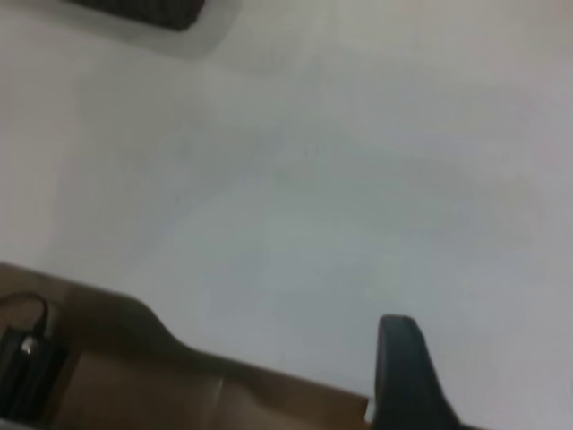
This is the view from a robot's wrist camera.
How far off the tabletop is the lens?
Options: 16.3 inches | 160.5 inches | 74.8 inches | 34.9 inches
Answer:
16.3 inches
